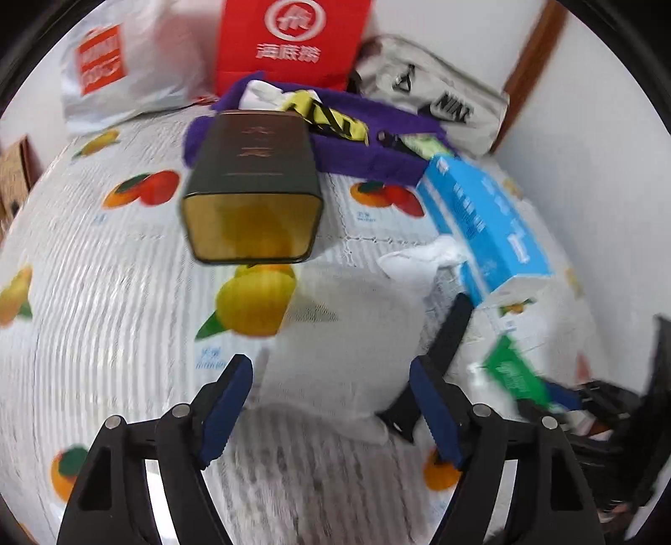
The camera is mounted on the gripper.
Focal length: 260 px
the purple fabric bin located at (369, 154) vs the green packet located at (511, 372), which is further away purple fabric bin
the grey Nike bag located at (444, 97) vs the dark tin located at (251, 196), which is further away grey Nike bag
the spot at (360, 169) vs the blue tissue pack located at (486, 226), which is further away spot at (360, 169)
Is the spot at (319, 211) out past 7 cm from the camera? Yes.
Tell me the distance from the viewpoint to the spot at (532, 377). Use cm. 15.8
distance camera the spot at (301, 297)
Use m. 0.165
